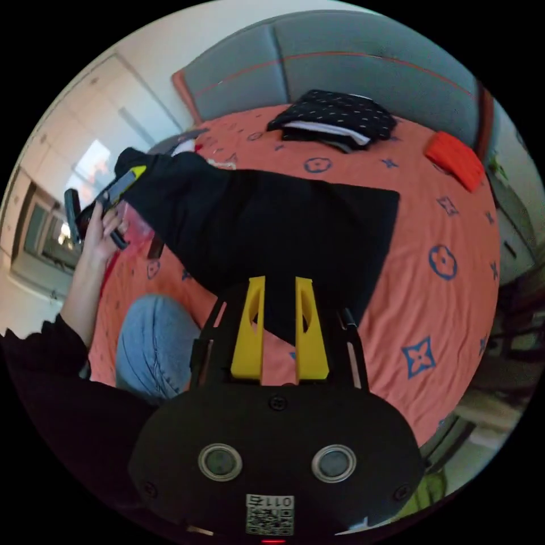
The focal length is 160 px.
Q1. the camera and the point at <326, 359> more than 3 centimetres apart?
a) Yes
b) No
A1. a

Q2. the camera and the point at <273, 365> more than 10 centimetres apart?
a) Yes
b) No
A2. a

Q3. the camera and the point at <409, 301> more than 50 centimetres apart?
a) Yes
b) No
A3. b

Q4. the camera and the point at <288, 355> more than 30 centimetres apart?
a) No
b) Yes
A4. a

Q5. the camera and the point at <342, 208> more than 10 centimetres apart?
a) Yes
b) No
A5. a

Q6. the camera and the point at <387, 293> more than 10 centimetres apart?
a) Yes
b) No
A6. a

